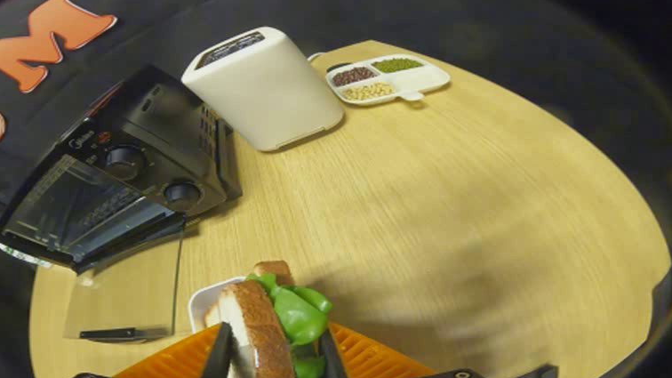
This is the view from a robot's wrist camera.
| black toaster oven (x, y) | <117, 178> |
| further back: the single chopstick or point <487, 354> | no single chopstick in view |
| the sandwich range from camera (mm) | 102 |
